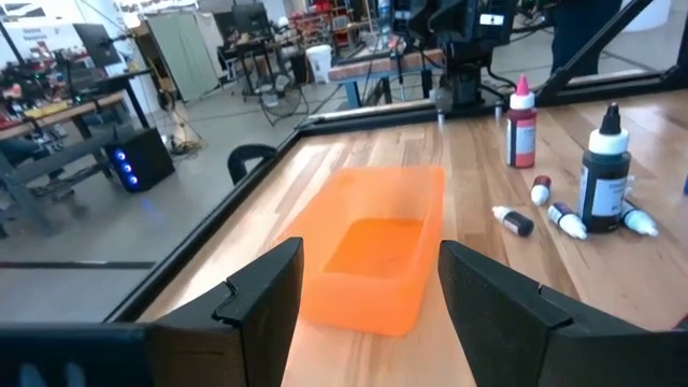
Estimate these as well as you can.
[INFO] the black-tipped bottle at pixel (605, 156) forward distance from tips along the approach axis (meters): 0.20
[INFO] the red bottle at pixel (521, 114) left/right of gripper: right
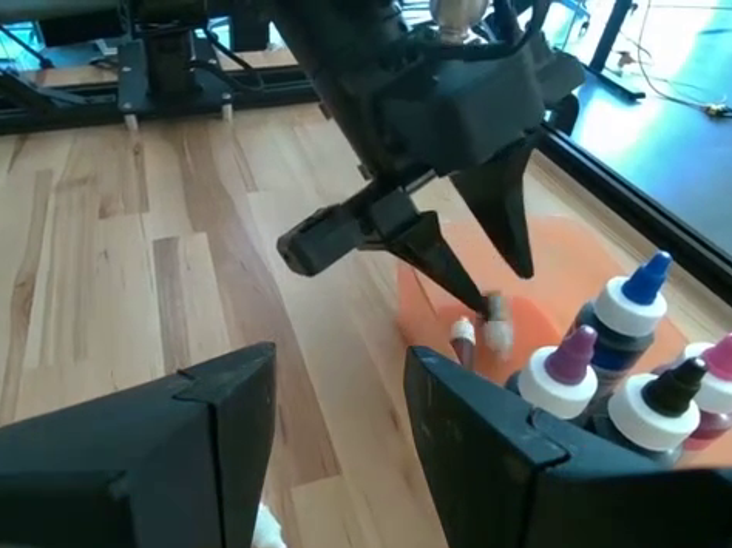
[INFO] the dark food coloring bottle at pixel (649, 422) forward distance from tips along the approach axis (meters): 0.06
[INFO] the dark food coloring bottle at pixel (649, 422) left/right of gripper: right
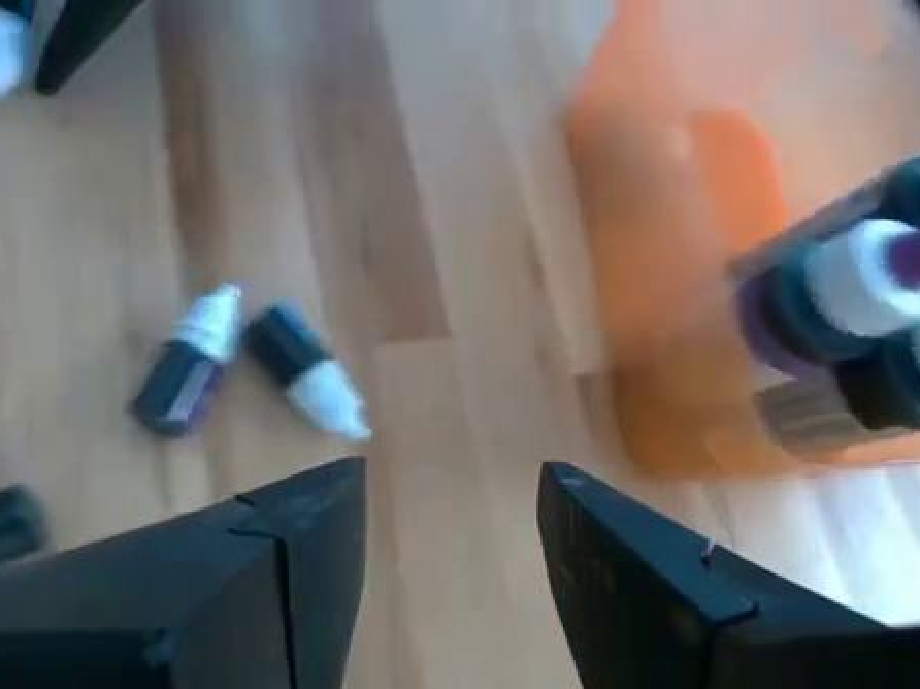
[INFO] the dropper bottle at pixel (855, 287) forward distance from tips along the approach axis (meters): 0.07
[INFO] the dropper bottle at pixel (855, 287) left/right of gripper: right
